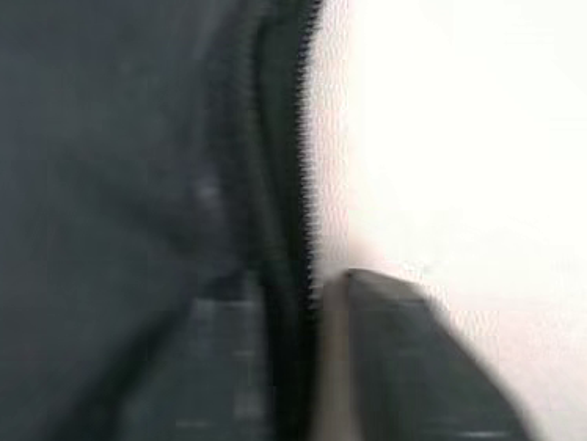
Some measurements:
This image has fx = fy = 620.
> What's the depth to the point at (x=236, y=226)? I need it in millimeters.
103 millimeters
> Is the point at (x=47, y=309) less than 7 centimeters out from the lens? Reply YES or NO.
NO
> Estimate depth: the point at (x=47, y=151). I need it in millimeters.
110 millimeters
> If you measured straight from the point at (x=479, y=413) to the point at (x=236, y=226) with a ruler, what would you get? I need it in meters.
0.049 meters
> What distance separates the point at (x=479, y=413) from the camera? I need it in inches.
2.7 inches
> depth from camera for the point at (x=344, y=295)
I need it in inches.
3.7 inches
